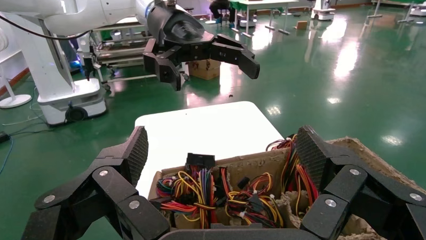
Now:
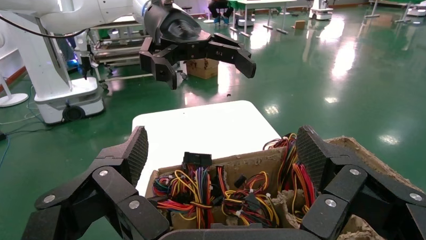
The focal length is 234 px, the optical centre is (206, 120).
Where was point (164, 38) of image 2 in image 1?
[168, 39]
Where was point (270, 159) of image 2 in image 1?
[274, 160]
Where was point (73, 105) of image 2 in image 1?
[76, 106]
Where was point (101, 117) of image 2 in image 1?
[104, 118]
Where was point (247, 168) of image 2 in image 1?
[250, 169]
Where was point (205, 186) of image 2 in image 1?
[208, 187]
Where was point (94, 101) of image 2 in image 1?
[97, 102]
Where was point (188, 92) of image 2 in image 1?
[190, 93]
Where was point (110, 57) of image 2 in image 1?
[113, 59]
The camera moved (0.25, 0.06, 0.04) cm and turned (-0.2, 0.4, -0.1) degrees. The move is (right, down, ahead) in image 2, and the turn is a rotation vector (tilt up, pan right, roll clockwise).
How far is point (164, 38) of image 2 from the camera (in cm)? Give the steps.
In image 1: (168, 39)
Lens distortion: small
Without the rotation = (168, 39) rotated by (0.2, -0.4, 0.1) degrees = (166, 38)
Parallax in x = 166 - 164 = 2 px, too small to triangulate
Estimated depth ≈ 36.0 cm
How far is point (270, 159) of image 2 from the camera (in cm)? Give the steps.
In image 1: (274, 160)
Lens distortion: small
Without the rotation = (274, 160) rotated by (0.2, -0.4, 0.1) degrees = (272, 159)
Parallax in x = 272 - 270 = 2 px, too small to triangulate
Estimated depth ≈ 44.0 cm
